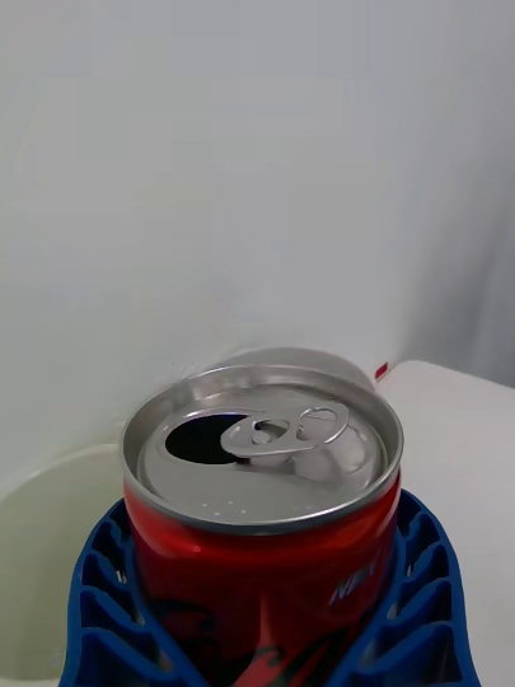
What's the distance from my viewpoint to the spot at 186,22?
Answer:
approximately 44.1 centimeters
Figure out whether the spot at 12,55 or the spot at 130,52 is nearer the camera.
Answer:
the spot at 12,55
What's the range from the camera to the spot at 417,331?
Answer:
approximately 99.2 centimeters
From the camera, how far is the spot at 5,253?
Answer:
approximately 38.1 centimeters
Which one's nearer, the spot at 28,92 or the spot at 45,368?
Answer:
the spot at 28,92
